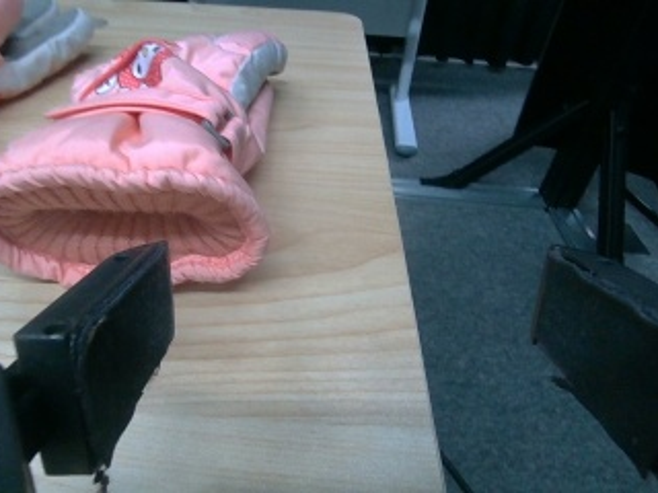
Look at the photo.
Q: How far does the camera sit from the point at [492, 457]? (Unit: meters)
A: 0.752 meters
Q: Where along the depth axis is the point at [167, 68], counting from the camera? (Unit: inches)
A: 7.2 inches
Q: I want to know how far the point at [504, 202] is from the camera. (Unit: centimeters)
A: 127.8 centimeters
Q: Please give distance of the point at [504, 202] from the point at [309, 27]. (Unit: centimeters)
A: 101.2 centimeters
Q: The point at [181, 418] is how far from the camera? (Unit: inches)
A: 5.0 inches
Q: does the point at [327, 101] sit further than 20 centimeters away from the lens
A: yep
